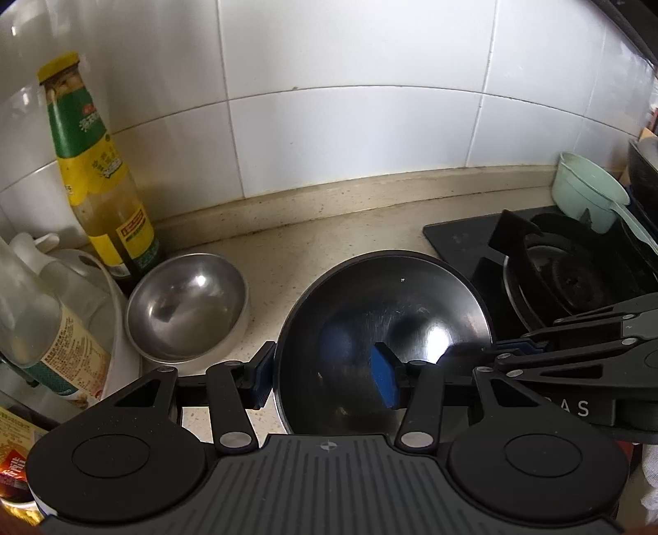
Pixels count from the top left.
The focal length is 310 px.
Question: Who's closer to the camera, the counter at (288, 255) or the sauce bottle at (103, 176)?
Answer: The sauce bottle

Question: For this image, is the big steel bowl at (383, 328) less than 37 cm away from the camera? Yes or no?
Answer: Yes

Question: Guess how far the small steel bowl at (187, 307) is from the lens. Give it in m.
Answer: Roughly 0.264 m

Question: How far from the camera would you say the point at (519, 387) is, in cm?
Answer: Roughly 7.6 cm

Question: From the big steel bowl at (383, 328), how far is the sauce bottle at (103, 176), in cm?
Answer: Roughly 25.0 cm

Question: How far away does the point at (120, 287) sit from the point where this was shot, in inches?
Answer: Roughly 11.1 in

